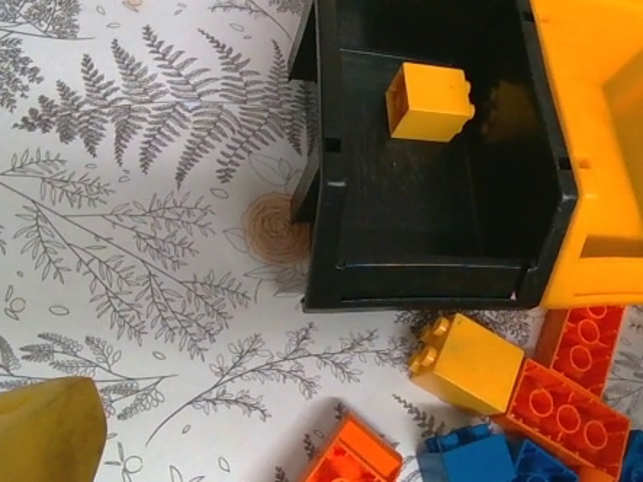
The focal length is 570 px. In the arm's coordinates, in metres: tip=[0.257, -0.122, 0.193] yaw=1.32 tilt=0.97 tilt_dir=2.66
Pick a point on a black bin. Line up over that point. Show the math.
Black bin: pixel (338, 208)
Spot straight below the gripper: (248, 454)
Offset right in the image ≈ 0.019 m
Offset up in the image ≈ 0.090 m
Image right, in the arm's axes = (cos(yaw), sin(yaw)) = (cos(1.32), sin(1.32)) = (0.248, 0.969)
Image up, in the arm's axes = (-sin(yaw), cos(yaw)) = (-0.969, 0.248)
Move = offset right × image right + offset up × image up = 0.019 × (0.248, 0.969) + 0.090 × (-0.969, 0.248) = (-0.082, 0.041) m
Target = tip + move = (0.257, -0.122) + (-0.082, 0.041) = (0.175, -0.081) m
Distance to move = √((-0.082)² + 0.041²) = 0.092 m
Lined up already (within 0.02 m)? 0.092 ≥ 0.02, so no
